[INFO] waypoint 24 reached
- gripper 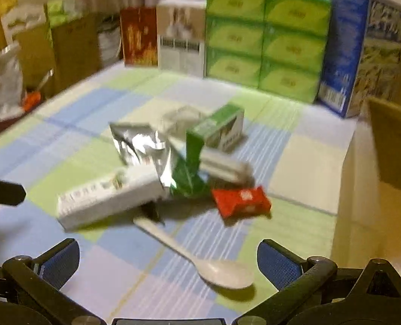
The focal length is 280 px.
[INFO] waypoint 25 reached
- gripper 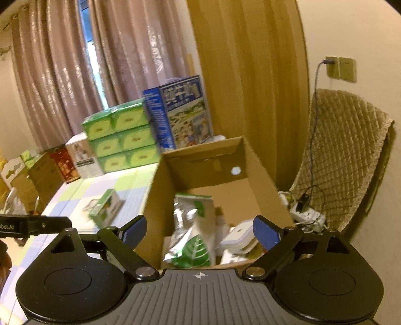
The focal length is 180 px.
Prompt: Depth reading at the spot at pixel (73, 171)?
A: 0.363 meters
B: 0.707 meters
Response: B

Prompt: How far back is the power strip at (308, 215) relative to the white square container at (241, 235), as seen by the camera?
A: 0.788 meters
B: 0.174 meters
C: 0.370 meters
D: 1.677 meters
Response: C

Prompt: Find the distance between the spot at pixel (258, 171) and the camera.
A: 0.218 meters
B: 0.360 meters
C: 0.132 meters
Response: B

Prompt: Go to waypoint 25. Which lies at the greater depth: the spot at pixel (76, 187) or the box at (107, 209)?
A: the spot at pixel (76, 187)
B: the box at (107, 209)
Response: A

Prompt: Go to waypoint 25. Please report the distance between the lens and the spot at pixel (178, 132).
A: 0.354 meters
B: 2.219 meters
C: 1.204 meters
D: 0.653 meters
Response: D

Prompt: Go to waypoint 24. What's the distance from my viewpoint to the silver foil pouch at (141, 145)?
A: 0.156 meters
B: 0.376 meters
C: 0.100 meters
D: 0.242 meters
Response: B

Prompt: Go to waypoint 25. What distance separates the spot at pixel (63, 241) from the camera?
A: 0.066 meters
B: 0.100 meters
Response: A

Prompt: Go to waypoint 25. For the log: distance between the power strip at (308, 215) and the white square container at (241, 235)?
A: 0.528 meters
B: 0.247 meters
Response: A

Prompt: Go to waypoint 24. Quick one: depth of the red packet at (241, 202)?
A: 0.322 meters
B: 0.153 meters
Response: A

